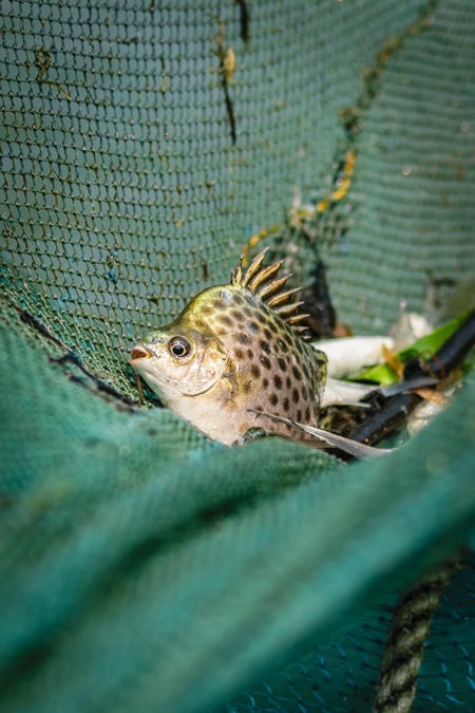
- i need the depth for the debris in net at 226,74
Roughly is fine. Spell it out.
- sixty-six centimetres
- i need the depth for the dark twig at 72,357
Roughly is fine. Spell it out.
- forty-six centimetres
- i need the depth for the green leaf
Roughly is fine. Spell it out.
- sixty-five centimetres
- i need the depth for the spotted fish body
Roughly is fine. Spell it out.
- fifty centimetres
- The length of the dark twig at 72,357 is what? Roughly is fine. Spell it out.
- six centimetres
